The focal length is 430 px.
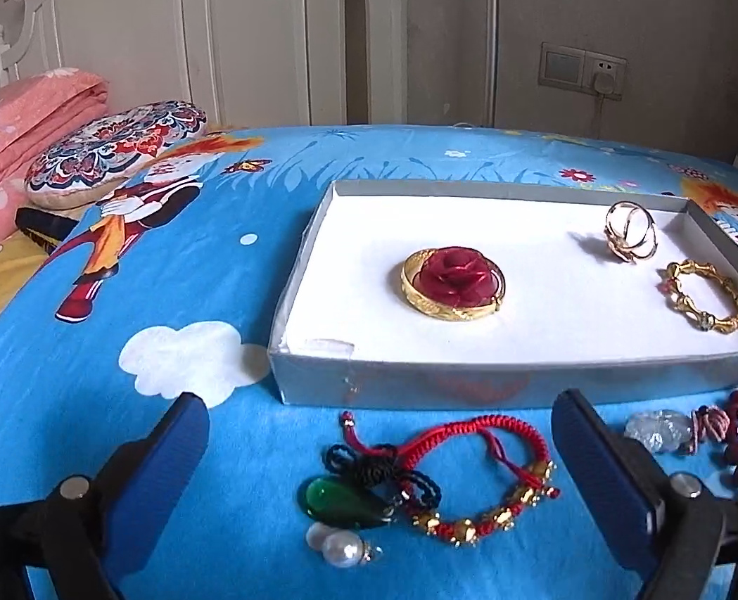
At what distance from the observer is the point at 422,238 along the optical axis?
0.280 meters

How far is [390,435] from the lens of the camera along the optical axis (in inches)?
6.83

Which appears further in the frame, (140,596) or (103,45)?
(103,45)

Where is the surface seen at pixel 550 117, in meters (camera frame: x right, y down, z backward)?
(0.361, -0.359, -0.755)

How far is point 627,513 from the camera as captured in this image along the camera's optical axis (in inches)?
2.56

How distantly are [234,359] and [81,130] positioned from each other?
2.566 feet

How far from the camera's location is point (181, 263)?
0.919 feet

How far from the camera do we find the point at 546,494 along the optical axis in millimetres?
143

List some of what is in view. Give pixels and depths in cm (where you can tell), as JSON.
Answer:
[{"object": "blue bedspread", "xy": [214, 265], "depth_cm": 27.5}, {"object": "red cord bracelet", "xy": [484, 482]}, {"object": "pearl", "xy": [344, 549], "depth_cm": 12.7}, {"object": "red rose", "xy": [454, 281], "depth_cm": 22.4}, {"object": "tray", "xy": [304, 371], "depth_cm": 16.9}, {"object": "gold ring", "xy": [630, 231]}]

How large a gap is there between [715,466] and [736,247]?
0.567 feet

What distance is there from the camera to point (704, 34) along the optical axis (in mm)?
533

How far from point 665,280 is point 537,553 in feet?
0.676

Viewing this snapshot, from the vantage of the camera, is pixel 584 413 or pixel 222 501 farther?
pixel 222 501

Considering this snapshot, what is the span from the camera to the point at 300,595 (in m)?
0.121

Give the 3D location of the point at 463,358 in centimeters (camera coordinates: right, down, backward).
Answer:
(4.5, 2.8, -20.3)

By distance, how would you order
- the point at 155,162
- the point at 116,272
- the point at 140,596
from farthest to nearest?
the point at 155,162 > the point at 116,272 > the point at 140,596

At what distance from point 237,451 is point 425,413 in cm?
8.1

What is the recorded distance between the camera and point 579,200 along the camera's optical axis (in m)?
0.289
